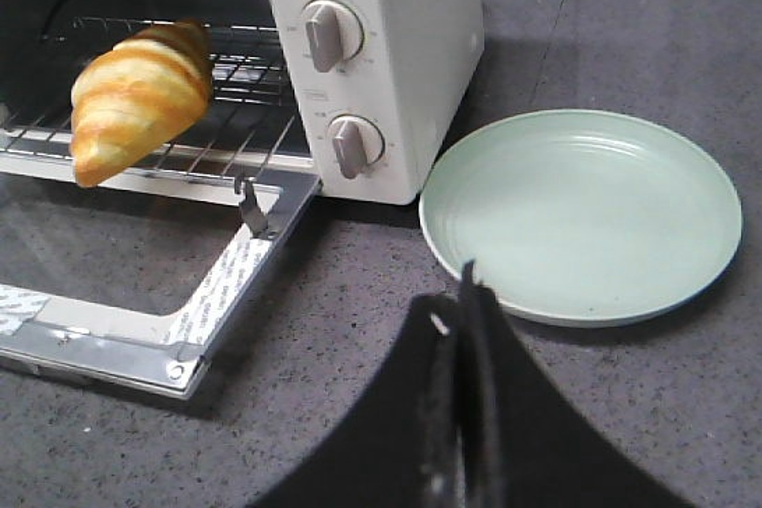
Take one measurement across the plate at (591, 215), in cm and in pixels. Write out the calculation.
True span ~ 19.0 cm
Edge pixels: (420, 218), (741, 218)
Span in pixels = 741 - 420 = 321 px
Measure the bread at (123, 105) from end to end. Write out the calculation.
True span ~ 10.7 cm
Edge pixels: (73, 138), (207, 50)
Span in pixels = sqrt((207 - 73)**2 + (138 - 50)**2) = 160 px
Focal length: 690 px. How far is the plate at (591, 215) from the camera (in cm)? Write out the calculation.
Distance = focal length * true span / span in pixels = 690 * 19.0 / 321 = 40.8 cm
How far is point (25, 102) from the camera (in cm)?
54.2
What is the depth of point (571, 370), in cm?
36.5
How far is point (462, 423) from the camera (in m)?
0.102
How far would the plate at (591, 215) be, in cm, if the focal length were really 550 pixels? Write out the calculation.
Distance = focal length * true span / span in pixels = 550 * 19.0 / 321 = 32.6 cm
